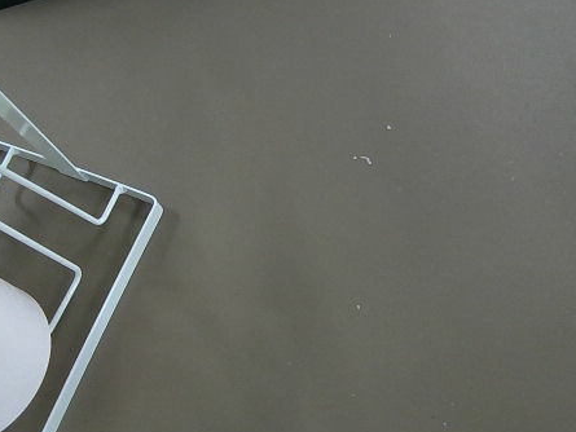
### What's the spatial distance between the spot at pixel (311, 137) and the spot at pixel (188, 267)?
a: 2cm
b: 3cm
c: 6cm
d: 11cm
d

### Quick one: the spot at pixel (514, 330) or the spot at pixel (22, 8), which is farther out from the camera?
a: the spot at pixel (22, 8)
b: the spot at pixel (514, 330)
a

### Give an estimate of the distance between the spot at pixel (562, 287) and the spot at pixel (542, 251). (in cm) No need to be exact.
2cm

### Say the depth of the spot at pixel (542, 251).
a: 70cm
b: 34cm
b

